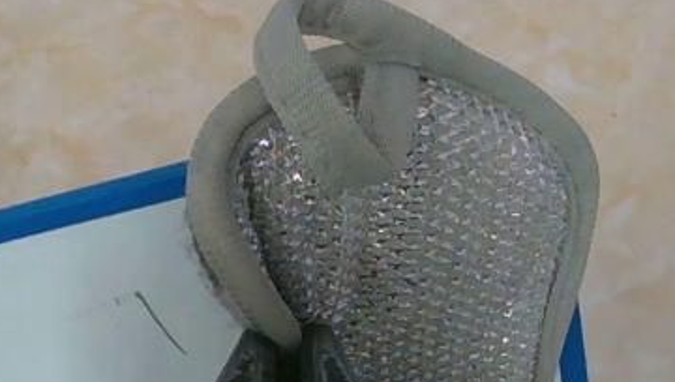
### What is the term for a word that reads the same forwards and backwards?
A word that reads the same forwards and backwards is called a palindrome.

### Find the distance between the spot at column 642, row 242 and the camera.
12.8 in

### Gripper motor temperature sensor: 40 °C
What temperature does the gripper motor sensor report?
The gripper motor sensor reports a temperature of 40 °C.

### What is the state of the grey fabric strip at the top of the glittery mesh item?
Looped and crossed over

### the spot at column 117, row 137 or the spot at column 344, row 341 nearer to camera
the spot at column 344, row 341

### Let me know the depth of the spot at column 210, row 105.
14.7 in

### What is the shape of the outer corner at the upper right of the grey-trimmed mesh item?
Rounded

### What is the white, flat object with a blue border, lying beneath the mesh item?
Whiteboard

